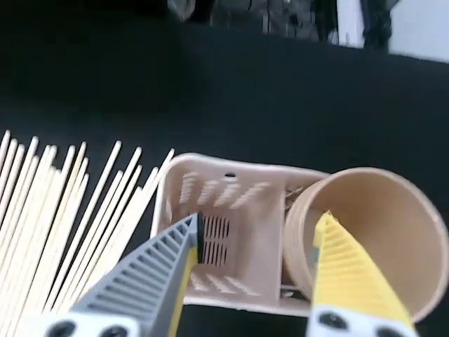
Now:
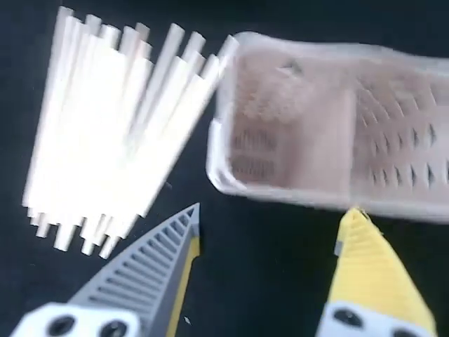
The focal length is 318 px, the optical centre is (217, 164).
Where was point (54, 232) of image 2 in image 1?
out of view
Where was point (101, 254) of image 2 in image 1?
out of view
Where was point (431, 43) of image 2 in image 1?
[352, 138]
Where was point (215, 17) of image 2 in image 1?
[153, 130]
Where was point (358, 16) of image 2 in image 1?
[284, 120]
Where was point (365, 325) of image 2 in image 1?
on the gripper
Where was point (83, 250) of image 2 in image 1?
out of view
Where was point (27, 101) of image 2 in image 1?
out of view
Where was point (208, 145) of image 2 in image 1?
hidden
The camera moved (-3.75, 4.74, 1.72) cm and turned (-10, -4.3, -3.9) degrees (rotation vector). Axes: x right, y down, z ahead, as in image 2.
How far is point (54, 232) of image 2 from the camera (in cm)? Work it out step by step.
In image 1: out of view, so can't triangulate
Depth by eye ≈ 29.9 cm
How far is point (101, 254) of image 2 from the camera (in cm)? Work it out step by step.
In image 1: out of view, so can't triangulate
Depth by eye ≈ 30.1 cm
